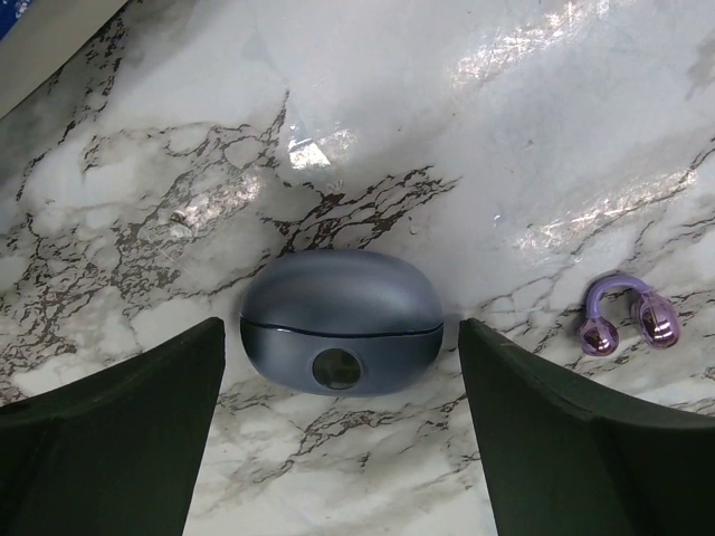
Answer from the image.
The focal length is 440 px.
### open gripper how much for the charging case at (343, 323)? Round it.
6 centimetres.

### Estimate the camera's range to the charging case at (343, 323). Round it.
13 centimetres.

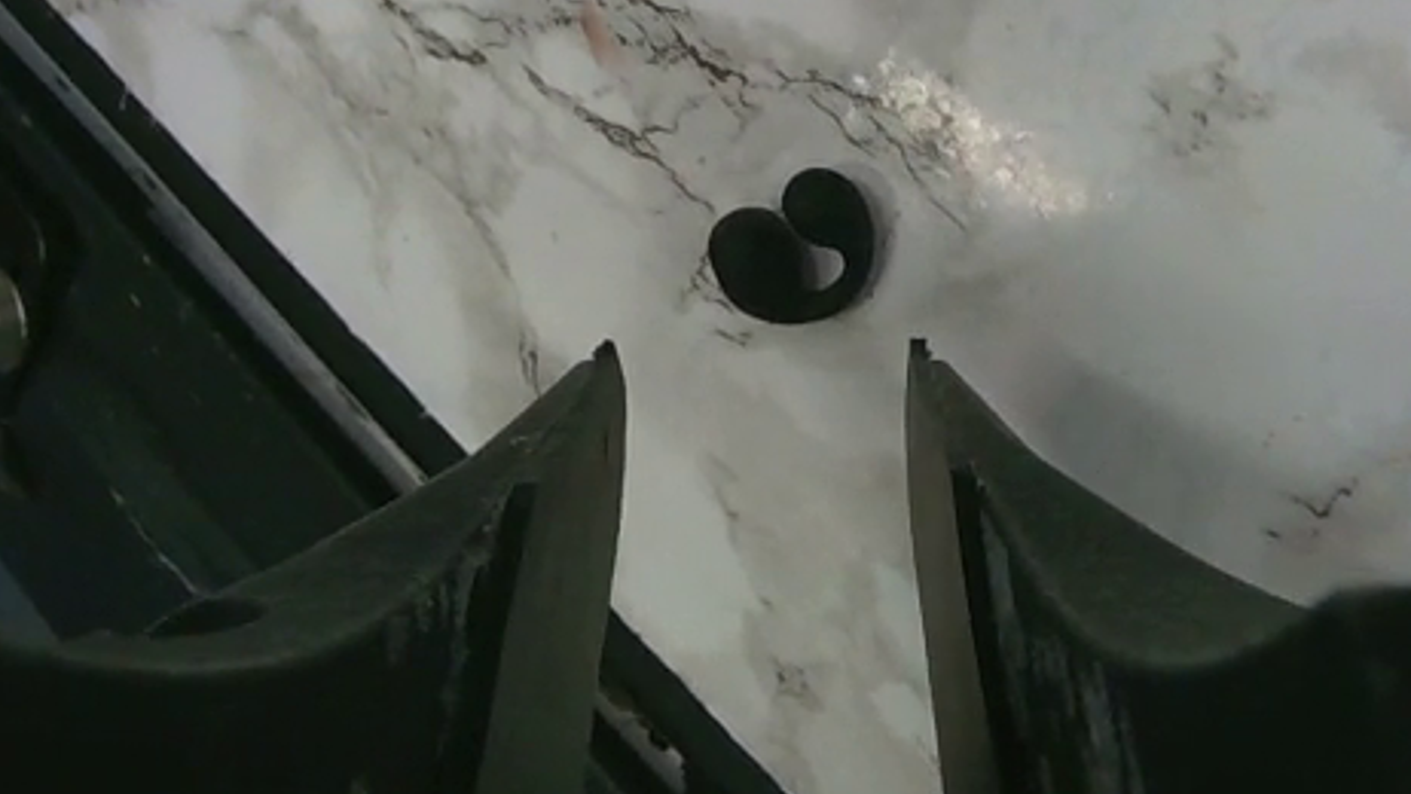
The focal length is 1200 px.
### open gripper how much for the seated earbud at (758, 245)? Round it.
2 centimetres.

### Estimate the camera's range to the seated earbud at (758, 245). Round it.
19 centimetres.

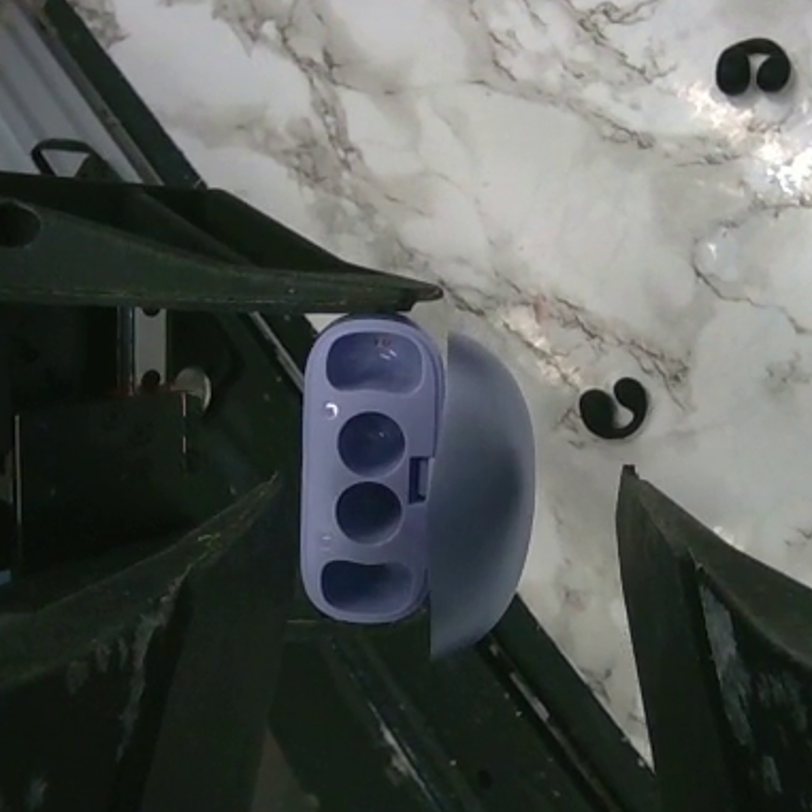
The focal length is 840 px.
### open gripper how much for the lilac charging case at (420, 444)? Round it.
5 centimetres.

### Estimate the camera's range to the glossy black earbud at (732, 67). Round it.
31 centimetres.

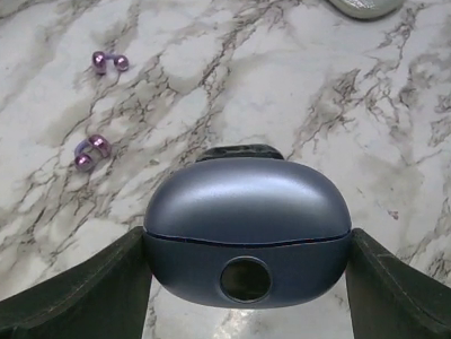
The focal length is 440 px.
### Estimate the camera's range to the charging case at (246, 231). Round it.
12 centimetres.

